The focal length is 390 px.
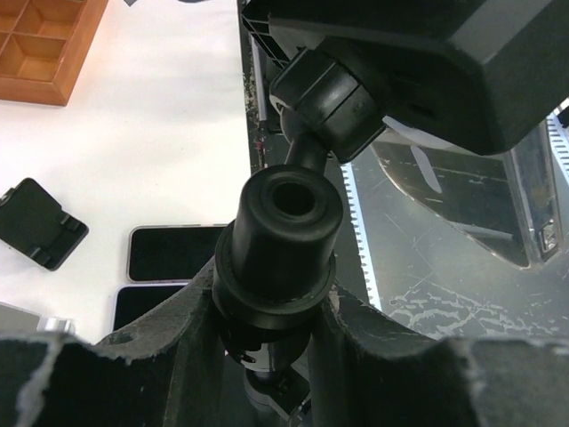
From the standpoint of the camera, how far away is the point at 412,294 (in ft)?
1.628

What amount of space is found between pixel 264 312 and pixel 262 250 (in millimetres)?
19

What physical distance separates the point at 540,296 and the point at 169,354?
1.906ft

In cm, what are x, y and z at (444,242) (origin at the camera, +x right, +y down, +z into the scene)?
(21.9, 4.0, 53.4)

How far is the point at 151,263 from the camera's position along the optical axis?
18.48 inches

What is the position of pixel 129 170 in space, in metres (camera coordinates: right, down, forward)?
(-0.218, -0.060, 0.531)

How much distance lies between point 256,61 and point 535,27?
2.034ft

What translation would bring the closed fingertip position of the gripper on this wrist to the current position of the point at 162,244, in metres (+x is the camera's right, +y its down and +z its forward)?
(-0.148, 0.020, 0.332)

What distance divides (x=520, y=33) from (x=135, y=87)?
0.617 metres

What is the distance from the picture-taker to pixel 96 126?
0.556 meters

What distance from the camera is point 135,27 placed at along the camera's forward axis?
0.650 meters

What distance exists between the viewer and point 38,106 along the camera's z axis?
560mm

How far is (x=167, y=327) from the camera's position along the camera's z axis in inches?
3.13

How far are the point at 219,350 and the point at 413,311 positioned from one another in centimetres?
41.6

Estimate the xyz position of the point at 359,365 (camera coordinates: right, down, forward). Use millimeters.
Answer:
(12, 25, 63)

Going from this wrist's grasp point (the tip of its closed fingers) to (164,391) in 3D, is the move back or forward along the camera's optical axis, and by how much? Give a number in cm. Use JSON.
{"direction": "back", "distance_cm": 8.7}

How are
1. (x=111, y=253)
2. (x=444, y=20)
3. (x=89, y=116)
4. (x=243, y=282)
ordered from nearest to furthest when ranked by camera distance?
(x=444, y=20)
(x=243, y=282)
(x=111, y=253)
(x=89, y=116)

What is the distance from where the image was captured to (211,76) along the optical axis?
620 mm

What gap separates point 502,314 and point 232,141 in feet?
1.423

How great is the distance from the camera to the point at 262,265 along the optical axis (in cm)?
8.9

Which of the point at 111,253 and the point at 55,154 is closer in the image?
the point at 111,253

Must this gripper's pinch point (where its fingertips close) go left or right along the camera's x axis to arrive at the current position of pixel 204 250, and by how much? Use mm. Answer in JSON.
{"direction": "left", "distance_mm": 94}

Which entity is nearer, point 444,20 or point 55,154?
point 444,20

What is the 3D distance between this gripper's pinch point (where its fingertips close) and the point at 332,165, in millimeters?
436

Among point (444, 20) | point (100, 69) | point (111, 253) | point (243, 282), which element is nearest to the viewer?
point (444, 20)

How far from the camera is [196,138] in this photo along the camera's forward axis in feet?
1.856

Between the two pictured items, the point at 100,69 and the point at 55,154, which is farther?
the point at 100,69
